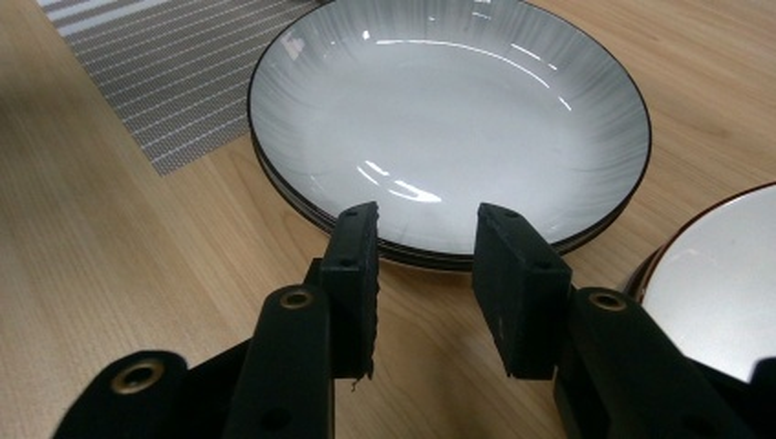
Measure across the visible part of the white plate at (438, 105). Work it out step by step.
Actual size ≈ 16.6 cm
Edge pixels: (253, 133), (648, 133)
Apparent size = 648 - 253 = 395 px
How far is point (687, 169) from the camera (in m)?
0.211
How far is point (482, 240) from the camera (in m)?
0.100
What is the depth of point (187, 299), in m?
0.162
